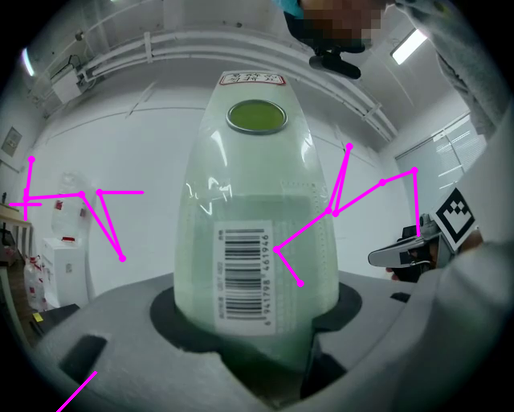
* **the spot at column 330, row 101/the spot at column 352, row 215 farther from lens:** The spot at column 330, row 101.
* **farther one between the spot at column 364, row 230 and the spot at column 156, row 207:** The spot at column 364, row 230.
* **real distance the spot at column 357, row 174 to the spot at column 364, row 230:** 71.2 centimeters.
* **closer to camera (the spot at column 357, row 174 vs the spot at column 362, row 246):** The spot at column 362, row 246.
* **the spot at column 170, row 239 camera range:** 60.3 centimeters.
